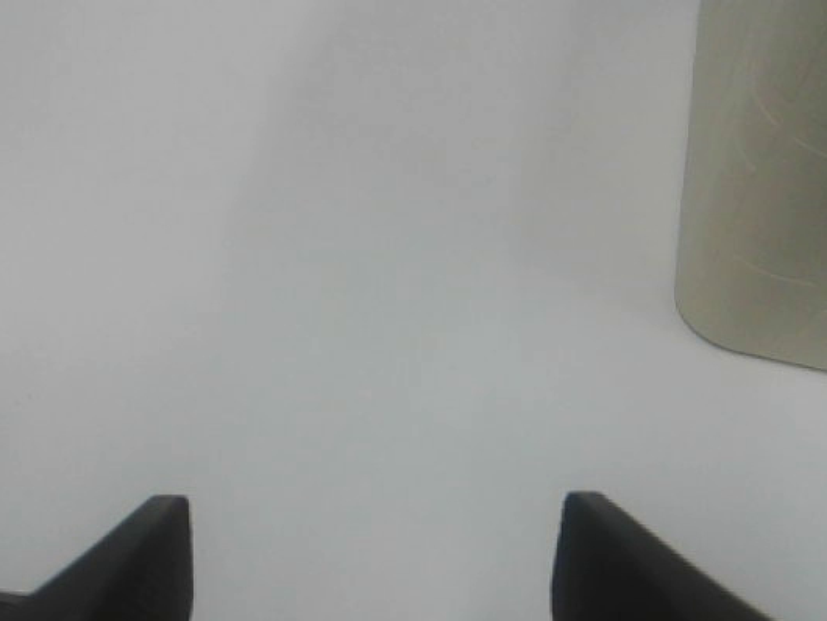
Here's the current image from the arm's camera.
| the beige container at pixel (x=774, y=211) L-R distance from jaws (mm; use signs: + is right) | 161 |
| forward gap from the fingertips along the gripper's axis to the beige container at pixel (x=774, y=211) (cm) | 20.0 |
